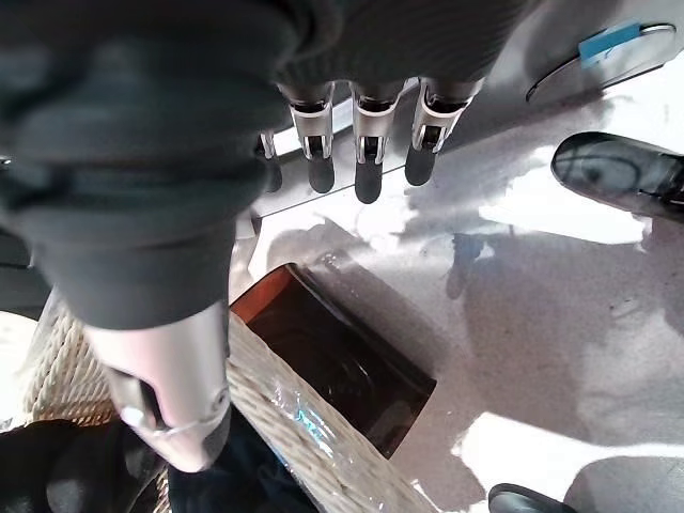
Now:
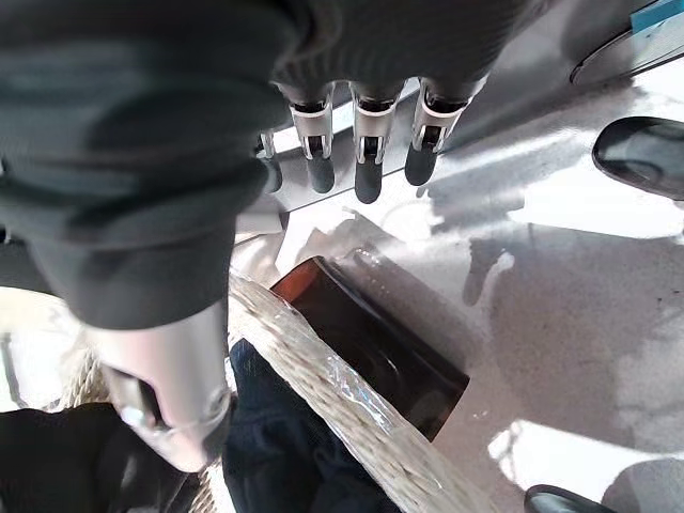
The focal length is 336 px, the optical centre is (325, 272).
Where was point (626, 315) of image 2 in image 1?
[581, 322]
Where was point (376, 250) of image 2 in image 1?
[348, 257]
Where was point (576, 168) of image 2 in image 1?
[536, 180]
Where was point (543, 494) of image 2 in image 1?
[506, 493]
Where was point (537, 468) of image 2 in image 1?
[500, 468]
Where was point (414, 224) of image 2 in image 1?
[383, 232]
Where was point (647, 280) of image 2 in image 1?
[599, 288]
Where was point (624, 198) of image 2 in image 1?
[579, 210]
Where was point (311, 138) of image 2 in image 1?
on the gripper
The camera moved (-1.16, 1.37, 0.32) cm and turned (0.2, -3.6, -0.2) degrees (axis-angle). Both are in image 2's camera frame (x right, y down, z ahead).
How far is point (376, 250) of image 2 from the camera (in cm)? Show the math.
Same point in image 1: (348, 257)
Lens distortion: small
With the camera's turn undone = (348, 257) rotated by (-0.2, 3.6, 0.2) degrees = (369, 258)
Disparity in y = 258 − 250 = 8 px, too small to triangulate
Depth ≈ 58.9 cm
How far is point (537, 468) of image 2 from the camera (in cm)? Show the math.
Same point in image 1: (500, 468)
Lens distortion: small
With the camera's turn undone = (500, 468) rotated by (-0.2, 3.6, 0.2) degrees = (527, 477)
Disparity in x = 527 − 537 = -10 px
Pixels from centre = 527 − 325 = 202 px
Depth = (focal length × move right − pixels from centre × move ahead) ÷ disparity = (336 × (-1.16) − 202 × 0.32) ÷ (-10) = (-389.76 − 64.64) ÷ (-10) = -454.4 ÷ (-10) = 45.4 cm
